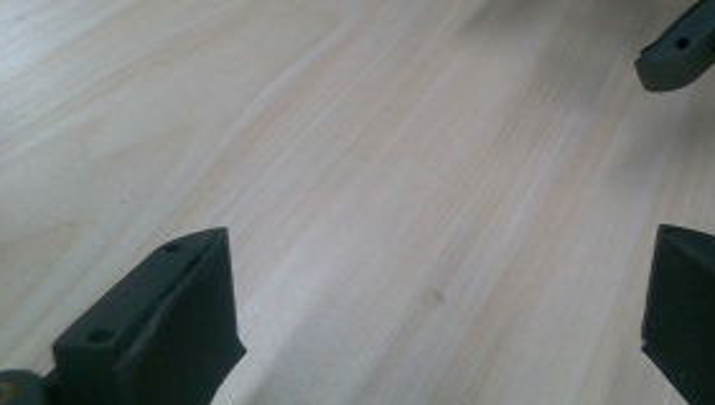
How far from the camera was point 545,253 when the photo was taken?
156 millimetres

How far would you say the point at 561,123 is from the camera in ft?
0.62

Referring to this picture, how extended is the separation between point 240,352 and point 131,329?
44 millimetres

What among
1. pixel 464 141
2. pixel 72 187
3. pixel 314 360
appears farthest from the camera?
pixel 464 141

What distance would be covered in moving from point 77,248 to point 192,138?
0.146 feet

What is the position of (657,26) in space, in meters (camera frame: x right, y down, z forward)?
(0.127, -0.074, 0.229)

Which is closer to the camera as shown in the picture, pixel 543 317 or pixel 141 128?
pixel 543 317

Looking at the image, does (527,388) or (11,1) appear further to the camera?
(11,1)

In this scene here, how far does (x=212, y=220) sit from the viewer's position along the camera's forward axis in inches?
5.93

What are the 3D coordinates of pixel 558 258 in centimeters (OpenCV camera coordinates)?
(5.8, 1.6, 15.6)

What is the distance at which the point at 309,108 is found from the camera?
7.01 inches

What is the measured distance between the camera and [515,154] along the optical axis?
177 mm

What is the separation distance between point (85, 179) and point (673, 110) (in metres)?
0.20

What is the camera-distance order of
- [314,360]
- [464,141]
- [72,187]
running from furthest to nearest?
[464,141], [72,187], [314,360]

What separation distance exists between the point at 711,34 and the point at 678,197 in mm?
57

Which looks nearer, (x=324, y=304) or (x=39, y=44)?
(x=324, y=304)

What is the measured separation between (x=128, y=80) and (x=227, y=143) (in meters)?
0.04

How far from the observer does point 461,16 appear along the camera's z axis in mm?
216

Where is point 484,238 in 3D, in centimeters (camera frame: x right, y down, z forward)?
(3.7, 1.0, 15.7)

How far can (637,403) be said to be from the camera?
0.436ft

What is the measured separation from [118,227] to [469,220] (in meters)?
0.10

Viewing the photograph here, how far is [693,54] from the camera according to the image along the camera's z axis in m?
0.14

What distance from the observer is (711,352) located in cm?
7.3
